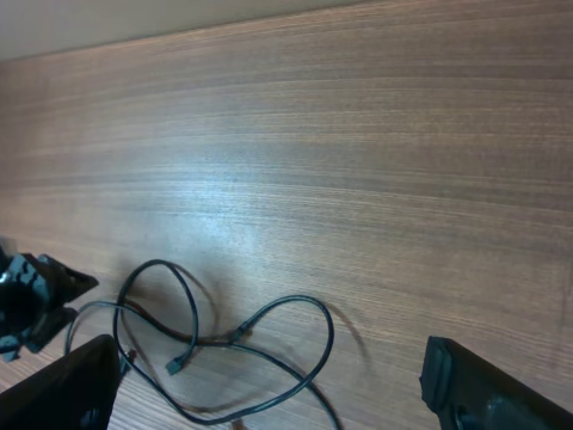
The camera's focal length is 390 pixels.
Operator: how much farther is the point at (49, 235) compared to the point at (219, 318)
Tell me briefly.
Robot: The gap is 154 mm.
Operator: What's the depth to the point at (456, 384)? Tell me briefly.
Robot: The point at (456, 384) sits about 82 mm away.
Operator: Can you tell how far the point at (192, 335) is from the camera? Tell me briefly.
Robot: The point at (192, 335) sits about 473 mm away.
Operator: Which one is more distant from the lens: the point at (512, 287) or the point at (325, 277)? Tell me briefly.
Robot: That's the point at (325, 277).
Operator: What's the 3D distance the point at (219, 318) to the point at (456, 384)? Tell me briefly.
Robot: About 411 mm.
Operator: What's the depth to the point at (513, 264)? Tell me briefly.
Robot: 356 mm or so.
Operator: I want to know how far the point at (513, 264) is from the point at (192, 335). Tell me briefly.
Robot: My estimate is 358 mm.
